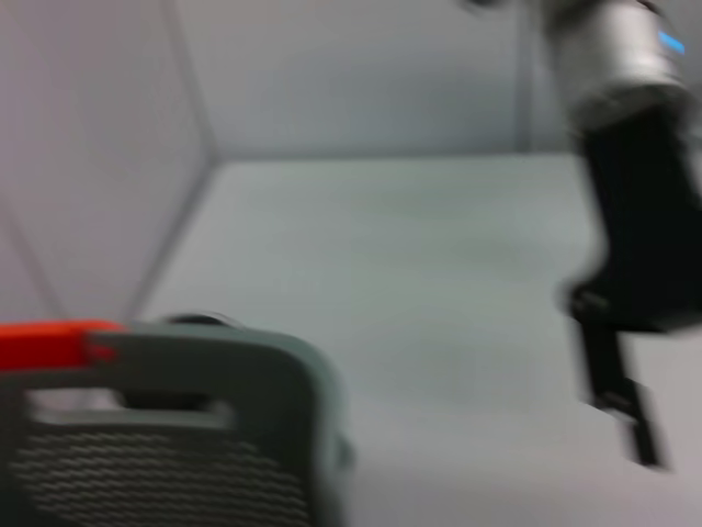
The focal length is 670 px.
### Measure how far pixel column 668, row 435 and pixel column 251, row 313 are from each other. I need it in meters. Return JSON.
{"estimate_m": 0.341}

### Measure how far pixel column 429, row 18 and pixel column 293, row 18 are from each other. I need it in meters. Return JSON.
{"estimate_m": 0.147}

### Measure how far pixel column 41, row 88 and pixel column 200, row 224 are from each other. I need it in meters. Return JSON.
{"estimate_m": 0.211}

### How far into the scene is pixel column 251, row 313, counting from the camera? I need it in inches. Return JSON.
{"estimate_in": 23.5}

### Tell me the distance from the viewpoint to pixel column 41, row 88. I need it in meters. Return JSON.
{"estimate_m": 0.547}

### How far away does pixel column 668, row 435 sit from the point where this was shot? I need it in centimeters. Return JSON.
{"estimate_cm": 46.1}

